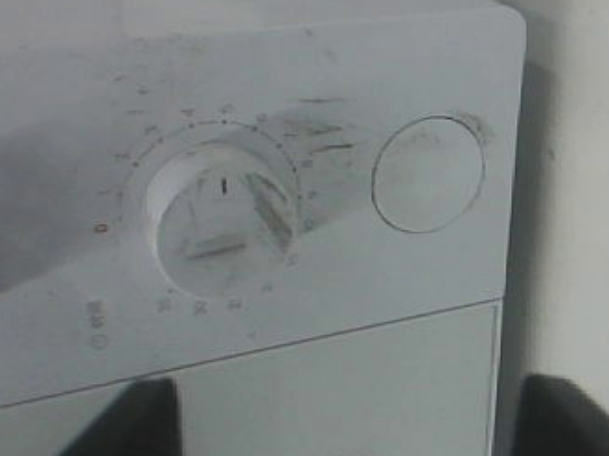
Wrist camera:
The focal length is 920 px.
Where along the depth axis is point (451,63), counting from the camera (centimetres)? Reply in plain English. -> From the lens, point (451,63) is about 24.6 centimeters away.
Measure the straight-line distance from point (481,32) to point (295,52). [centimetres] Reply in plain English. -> Measured point to point, point (481,32) and point (295,52) are 5.3 centimeters apart.
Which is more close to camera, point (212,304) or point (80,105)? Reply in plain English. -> Of point (212,304) and point (80,105), the lower depth value goes to point (80,105).
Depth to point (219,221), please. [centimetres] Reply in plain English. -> Point (219,221) is at a depth of 22.3 centimeters.
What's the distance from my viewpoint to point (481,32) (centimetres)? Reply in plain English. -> The z-distance from the camera to point (481,32) is 24.6 centimeters.
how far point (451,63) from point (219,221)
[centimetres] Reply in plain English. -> A string stretched from point (451,63) to point (219,221) would measure 7.7 centimeters.
